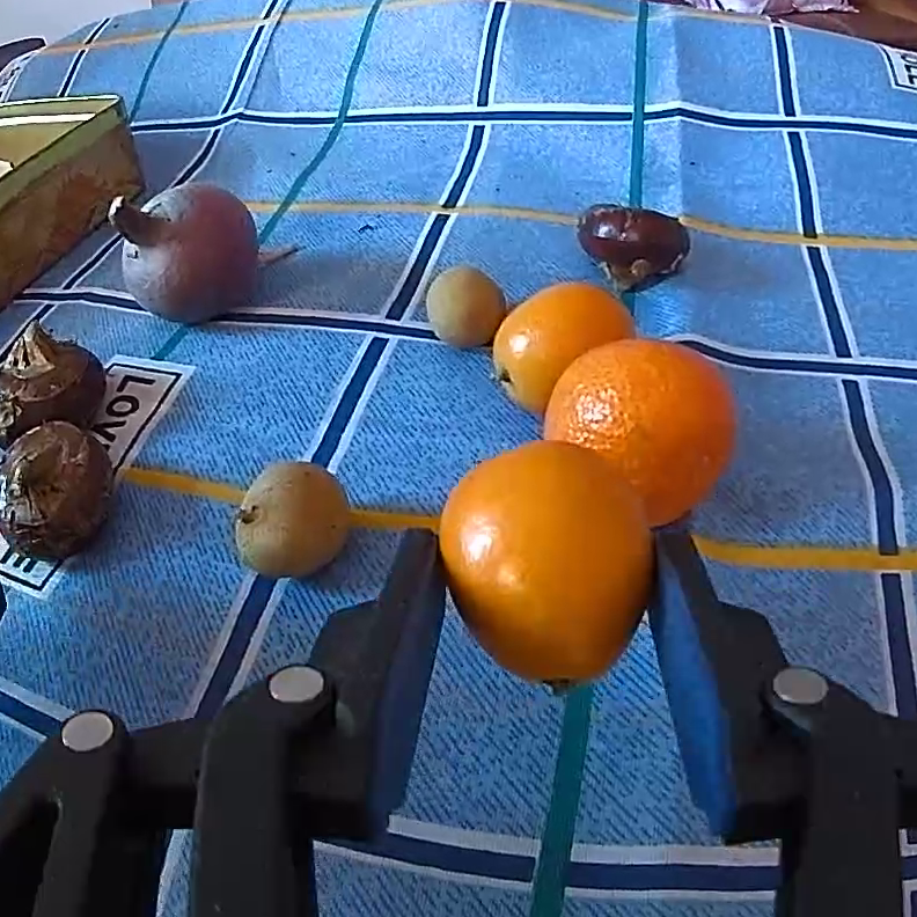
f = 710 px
(1) Would it be a mistake to describe the dark brown fruit near (53, 486) as being to the right of the smooth orange fruit near (548, 554) in this photo?
Solution: yes
(2) If the smooth orange fruit near (548, 554) and the dark brown fruit near (53, 486) were both pushed rightward across the camera's view, which of the dark brown fruit near (53, 486) or the smooth orange fruit near (548, 554) would be in the lead?
Solution: the smooth orange fruit
